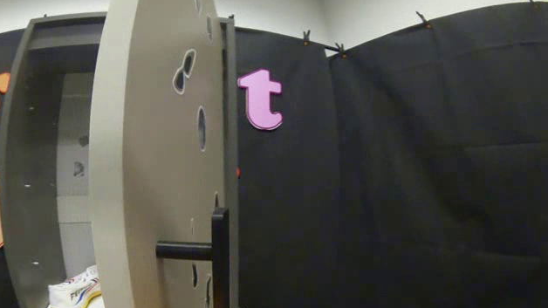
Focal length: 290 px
[request] Length of the straight line joining the spot at pixel (309, 250) and the tall grey shoe cabinet at (23, 184)? In inches, please.
[reply] about 38.9 inches
[request] From this vantage point, how far off is the spot at pixel (313, 92)? In inches, please.
[reply] about 46.1 inches
[request] How far away does the spot at pixel (261, 209) sit from the point where this was shot? In inches, please.
[reply] about 39.6 inches
[request] How far away does the tall grey shoe cabinet at (23, 184) sit from the point where this was shot? In inches, please.
[reply] about 13.6 inches
[request] For the spot at pixel (309, 250) and the spot at pixel (20, 195), which is farther from the camera?
[reply] the spot at pixel (309, 250)
